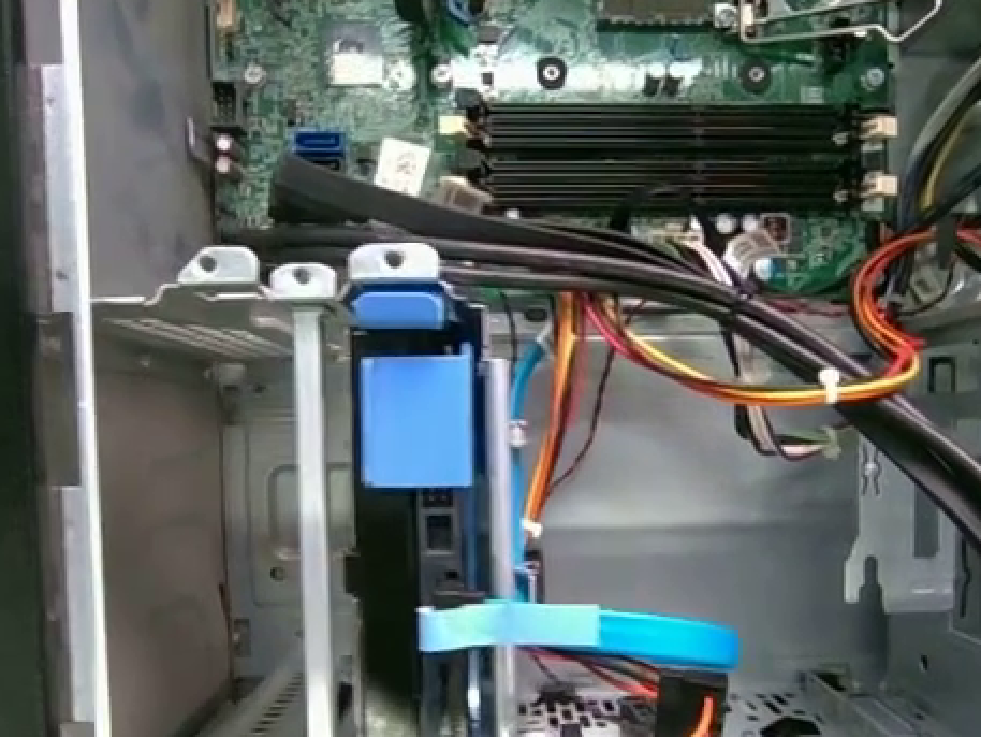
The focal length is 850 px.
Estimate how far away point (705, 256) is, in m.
0.27
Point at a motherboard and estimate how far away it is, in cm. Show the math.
Position in the image: (563, 84)
Endpoints: (213, 120), (855, 120)
Size in pixels = 855 - 213 = 642 px
True size ≈ 22.6 cm
Depth = focal length × true size / size in pixels = 850 × 22.6 / 642 = 29.9 cm
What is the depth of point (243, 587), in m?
0.32
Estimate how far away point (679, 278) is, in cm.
24.7
